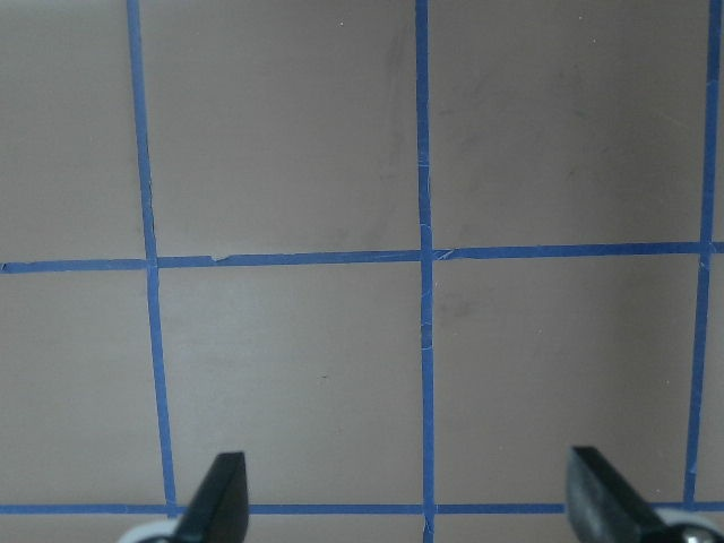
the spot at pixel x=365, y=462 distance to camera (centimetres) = 48.7
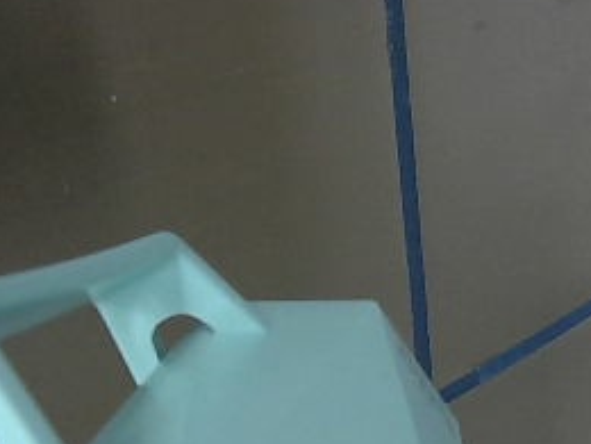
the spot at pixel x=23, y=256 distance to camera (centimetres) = 34.1
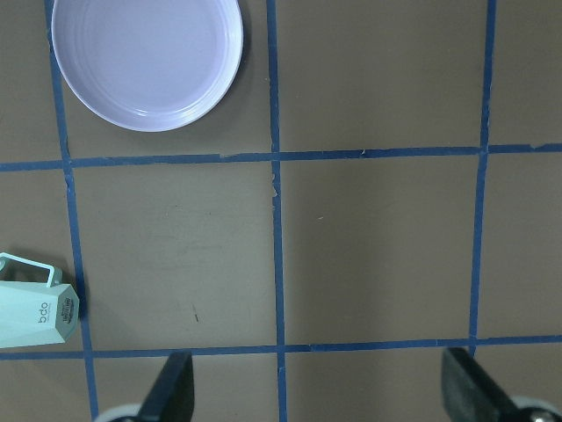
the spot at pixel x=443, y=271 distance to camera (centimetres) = 49.7
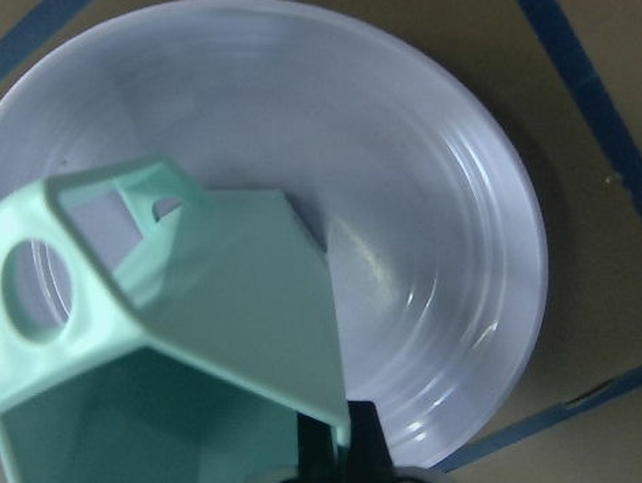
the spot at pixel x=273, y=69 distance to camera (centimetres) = 19.7
